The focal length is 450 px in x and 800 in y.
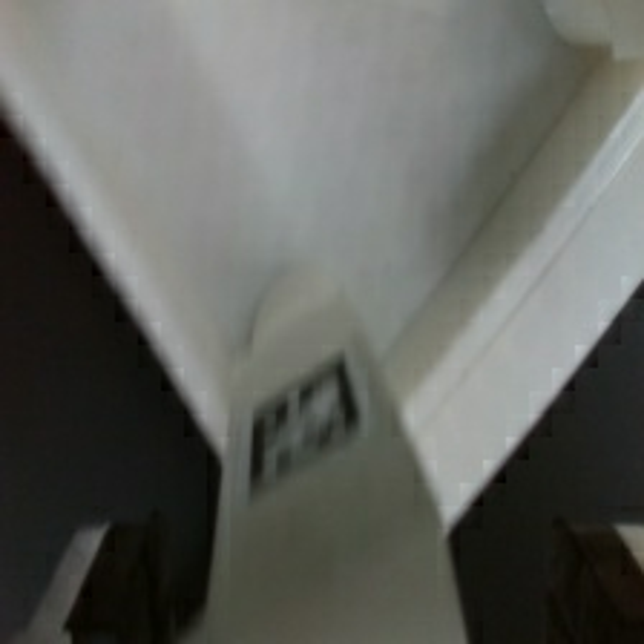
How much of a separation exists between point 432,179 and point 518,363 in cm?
4.0

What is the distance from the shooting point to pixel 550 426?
161 millimetres

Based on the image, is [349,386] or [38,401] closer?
[349,386]

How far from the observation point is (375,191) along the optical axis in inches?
5.51

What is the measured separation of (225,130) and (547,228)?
9.0 cm

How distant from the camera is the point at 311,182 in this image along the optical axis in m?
0.137

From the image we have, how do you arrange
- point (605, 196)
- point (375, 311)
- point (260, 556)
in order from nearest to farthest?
1. point (260, 556)
2. point (605, 196)
3. point (375, 311)

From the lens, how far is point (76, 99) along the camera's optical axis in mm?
124

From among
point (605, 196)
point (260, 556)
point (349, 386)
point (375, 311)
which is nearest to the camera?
point (260, 556)

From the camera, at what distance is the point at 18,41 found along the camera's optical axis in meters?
0.120

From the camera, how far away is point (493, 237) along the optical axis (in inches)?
5.37

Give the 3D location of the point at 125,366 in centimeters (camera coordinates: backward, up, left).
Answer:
(-13.7, -0.8, 6.1)

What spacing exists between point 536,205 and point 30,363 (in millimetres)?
148

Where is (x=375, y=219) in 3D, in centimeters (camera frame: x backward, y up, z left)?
(-14.1, 1.7, -1.5)

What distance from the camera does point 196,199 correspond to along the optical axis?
132 mm

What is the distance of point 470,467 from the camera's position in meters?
0.129

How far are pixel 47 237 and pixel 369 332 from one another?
96 millimetres

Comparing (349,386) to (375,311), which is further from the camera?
(375,311)

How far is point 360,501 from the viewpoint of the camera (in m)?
0.071

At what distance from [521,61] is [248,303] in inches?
3.70

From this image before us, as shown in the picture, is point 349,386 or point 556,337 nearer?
point 349,386

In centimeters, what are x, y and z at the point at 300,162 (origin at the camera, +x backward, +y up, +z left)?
(-13.5, 2.6, 0.8)

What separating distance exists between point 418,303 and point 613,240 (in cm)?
5.5
